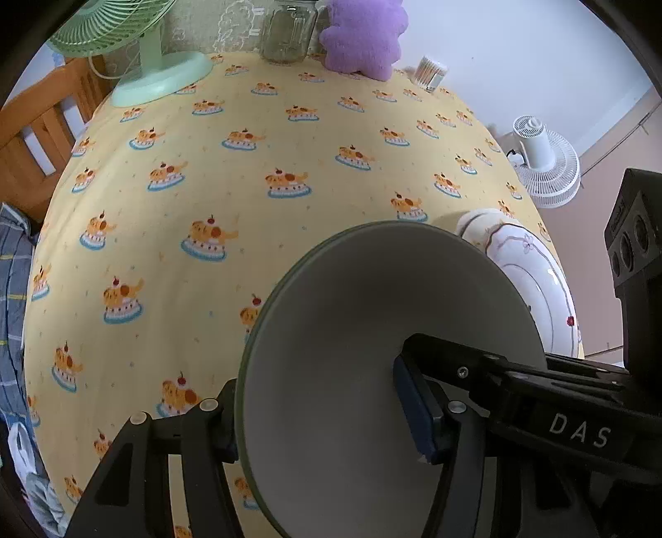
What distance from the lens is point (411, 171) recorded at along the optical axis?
0.824ft

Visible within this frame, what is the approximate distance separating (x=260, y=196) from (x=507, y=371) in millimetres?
199

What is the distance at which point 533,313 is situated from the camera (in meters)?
0.202

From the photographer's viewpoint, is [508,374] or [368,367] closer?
[508,374]

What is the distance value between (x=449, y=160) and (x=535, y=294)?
0.202 metres

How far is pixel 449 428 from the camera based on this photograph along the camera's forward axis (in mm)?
69

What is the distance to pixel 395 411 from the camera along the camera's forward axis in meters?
0.111

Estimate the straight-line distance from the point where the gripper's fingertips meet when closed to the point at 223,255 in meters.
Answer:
0.105

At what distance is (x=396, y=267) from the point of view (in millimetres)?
103

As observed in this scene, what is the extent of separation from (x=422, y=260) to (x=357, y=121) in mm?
250

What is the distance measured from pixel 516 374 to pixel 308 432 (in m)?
0.081

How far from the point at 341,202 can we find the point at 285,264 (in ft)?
0.250

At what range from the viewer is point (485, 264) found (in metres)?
0.099

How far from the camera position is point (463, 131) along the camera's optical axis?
339 mm

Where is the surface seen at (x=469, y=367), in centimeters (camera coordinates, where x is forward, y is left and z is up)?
(8.8, -5.4, -3.2)

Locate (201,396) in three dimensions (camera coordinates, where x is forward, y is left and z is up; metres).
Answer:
(0.136, 0.084, -0.068)

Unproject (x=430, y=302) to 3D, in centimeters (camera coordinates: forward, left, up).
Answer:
(11.3, -4.5, -0.6)

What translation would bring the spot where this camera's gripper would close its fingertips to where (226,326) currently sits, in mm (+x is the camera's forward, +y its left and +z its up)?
(24, 70, 10)

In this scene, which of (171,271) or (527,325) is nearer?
(527,325)

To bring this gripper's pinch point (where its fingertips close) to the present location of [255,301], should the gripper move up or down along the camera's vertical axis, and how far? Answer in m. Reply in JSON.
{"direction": "up", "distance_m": 0.026}

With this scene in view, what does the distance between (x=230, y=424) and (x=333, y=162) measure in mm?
230

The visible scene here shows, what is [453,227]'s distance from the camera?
0.239m

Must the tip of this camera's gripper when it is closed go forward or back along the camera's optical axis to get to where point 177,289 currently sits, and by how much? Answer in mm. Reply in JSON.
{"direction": "forward", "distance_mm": 22}

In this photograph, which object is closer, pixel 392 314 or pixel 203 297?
pixel 392 314

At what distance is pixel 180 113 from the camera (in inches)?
7.99

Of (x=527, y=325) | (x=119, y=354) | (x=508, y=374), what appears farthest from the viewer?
(x=119, y=354)

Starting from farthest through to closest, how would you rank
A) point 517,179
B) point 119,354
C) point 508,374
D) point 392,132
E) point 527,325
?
point 517,179
point 392,132
point 119,354
point 527,325
point 508,374
